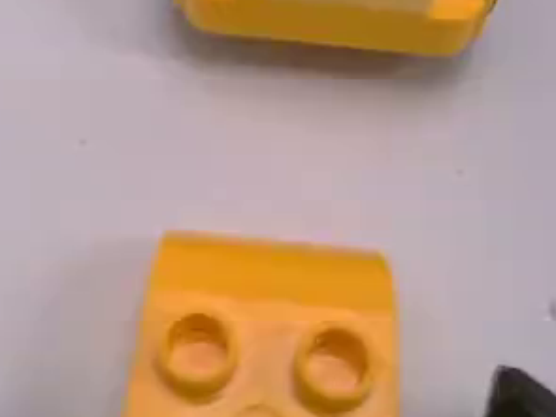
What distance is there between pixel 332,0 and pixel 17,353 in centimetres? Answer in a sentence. My estimate is 7.4 centimetres.
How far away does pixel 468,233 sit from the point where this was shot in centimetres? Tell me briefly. About 12.4 centimetres.
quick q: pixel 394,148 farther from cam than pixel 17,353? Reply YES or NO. YES
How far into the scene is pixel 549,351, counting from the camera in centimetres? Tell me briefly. Around 11.5 centimetres.
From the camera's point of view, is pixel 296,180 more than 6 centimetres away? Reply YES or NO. YES
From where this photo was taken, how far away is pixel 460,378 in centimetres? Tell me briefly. Estimated at 11.2 centimetres.
